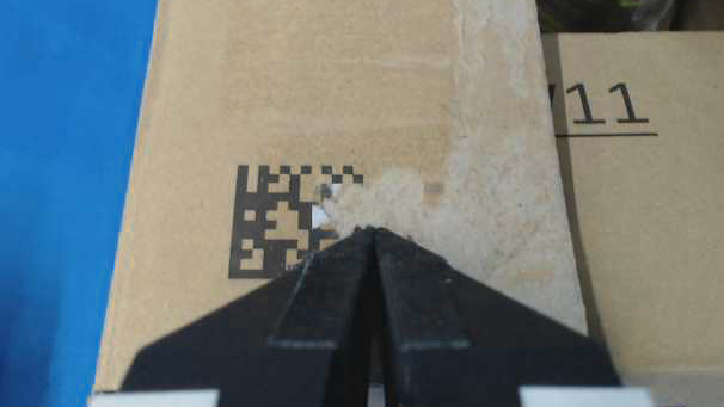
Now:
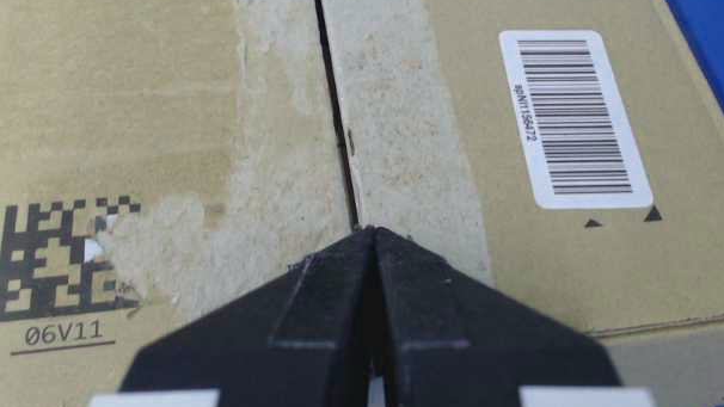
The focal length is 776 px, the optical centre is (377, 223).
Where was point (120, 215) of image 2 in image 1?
[344, 184]
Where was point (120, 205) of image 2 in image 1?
[343, 175]
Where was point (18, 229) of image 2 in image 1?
[249, 189]
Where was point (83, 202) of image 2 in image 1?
[309, 168]
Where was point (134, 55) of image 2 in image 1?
[354, 21]
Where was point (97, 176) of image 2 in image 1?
[321, 143]
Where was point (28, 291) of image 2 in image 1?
[260, 252]
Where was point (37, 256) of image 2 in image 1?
[268, 217]
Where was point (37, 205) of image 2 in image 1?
[266, 167]
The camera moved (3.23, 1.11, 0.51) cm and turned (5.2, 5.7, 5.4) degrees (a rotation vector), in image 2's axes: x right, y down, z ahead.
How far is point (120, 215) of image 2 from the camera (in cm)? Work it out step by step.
Match in image 1: (344, 184)
Lens distortion: small
Corrected for the turn = (344, 184) rotated by (-5.2, -5.7, -5.4) degrees = (266, 261)
Disparity in x = 266 − 120 = 146 px
Pixels from centre = 266 − 377 = -111 px
Depth = (focal length × move right − pixels from centre × move ahead) ÷ disparity = (776 × 3.23 − (-111) × 0.51) ÷ 146 = (2506.48 − (-56.61)) ÷ 146 = 2563.09 ÷ 146 = 17.6 cm
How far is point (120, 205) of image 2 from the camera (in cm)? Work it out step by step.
Match in image 1: (343, 175)
Lens distortion: small
Corrected for the turn = (343, 175) rotated by (-5.2, -5.7, -5.4) degrees = (264, 252)
Disparity in x = 264 − 120 = 144 px
Pixels from centre = 264 − 377 = -113 px
Depth = (focal length × move right − pixels from centre × move ahead) ÷ disparity = (776 × 3.23 − (-113) × 0.51) ÷ 144 = (2506.48 − (-57.63)) ÷ 144 = 2564.11 ÷ 144 = 17.8 cm
